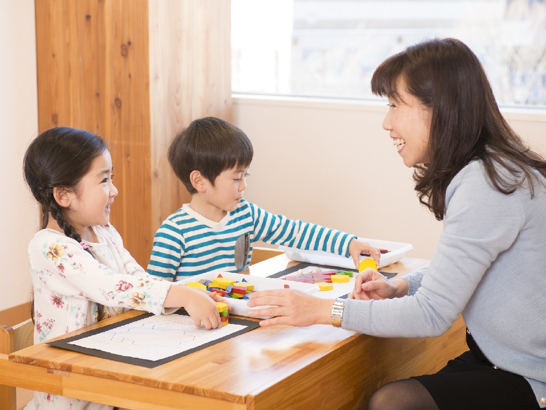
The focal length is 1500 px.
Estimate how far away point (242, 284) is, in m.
2.813
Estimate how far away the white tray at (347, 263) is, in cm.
319.8
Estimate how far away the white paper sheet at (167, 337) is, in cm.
257.6
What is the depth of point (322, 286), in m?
2.910
